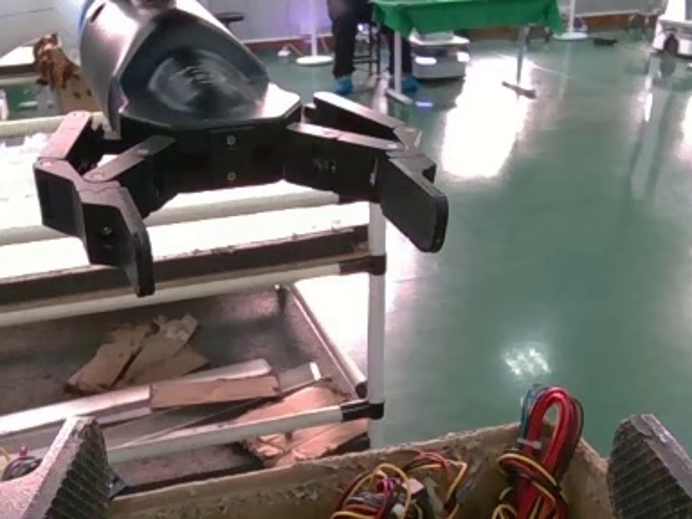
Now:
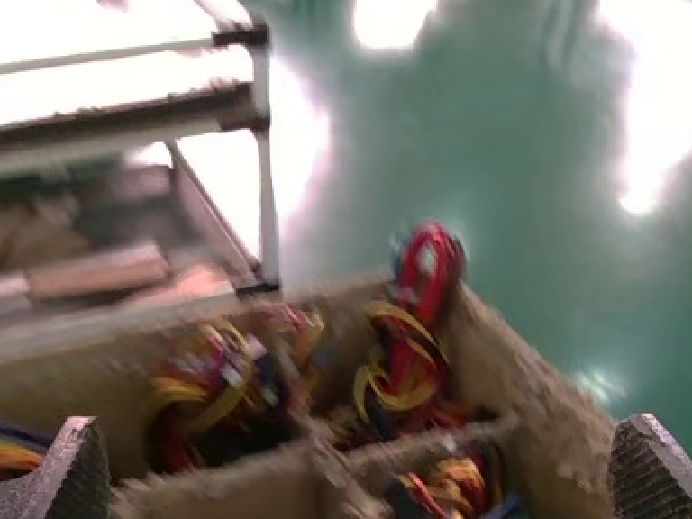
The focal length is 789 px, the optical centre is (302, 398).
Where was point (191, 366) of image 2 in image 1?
[360, 497]
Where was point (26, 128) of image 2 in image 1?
[172, 266]
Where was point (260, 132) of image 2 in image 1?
[376, 274]
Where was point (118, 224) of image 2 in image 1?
[230, 342]
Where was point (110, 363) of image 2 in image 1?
[289, 490]
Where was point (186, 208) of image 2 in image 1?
[293, 329]
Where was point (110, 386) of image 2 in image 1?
[291, 510]
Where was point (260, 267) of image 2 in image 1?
[364, 388]
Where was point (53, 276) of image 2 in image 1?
[173, 390]
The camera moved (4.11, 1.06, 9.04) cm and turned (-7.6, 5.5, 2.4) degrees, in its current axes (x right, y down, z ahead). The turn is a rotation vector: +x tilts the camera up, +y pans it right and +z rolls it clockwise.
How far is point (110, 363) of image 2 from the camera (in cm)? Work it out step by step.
Same point in image 1: (289, 490)
Lens distortion: small
With the camera's turn undone = (289, 490) rotated by (7.6, -5.5, -2.4) degrees = (215, 387)
Shift in x = 215 − 110 = 105 px
Pixels from centre = 215 − 302 = -87 px
Depth = (focal length × move right − pixels from centre × move ahead) / shift = (789 × 4.11 − (-87) × 9.04) / 105 = (3242.79 − (-786.48)) / 105 = 4029.27 / 105 = 38.4 cm
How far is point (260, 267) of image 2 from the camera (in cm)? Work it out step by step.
Same point in image 1: (364, 388)
Lens distortion: small
With the camera's turn undone = (364, 388) rotated by (7.6, -5.5, -2.4) degrees = (286, 282)
Shift in x = 286 − 260 = 26 px
Pixels from centre = 286 − 302 = -16 px
Depth = (focal length × move right − pixels from centre × move ahead) / shift = (789 × 4.11 − (-16) × 9.04) / 26 = (3242.79 − (-144.64)) / 26 = 3387.43 / 26 = 130.3 cm
